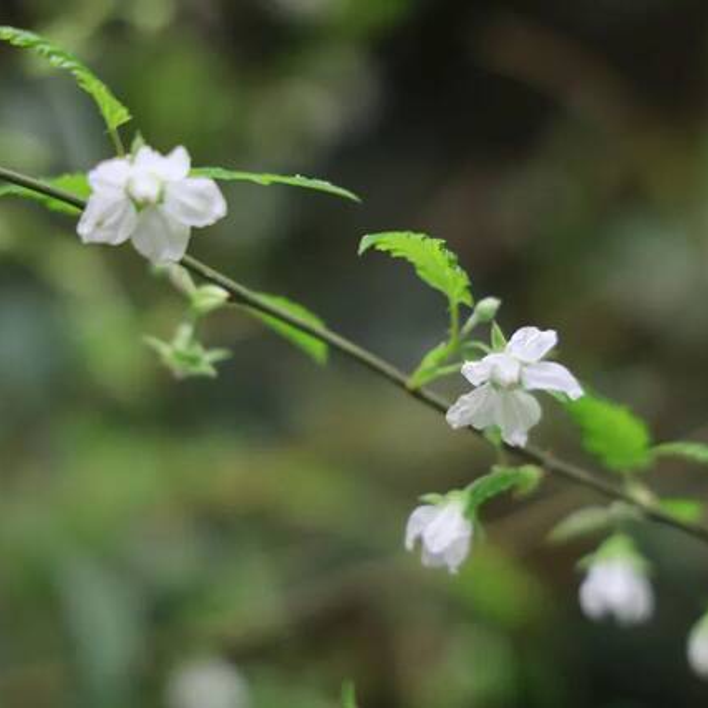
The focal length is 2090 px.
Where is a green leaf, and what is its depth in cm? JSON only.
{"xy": [274, 179], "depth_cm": 42.4}
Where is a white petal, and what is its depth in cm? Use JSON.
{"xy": [194, 201], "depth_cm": 43.5}
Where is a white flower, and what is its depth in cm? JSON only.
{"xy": [150, 204], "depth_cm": 43.4}
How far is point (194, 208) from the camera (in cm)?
43.5
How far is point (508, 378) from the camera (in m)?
0.441
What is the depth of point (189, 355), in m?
0.488
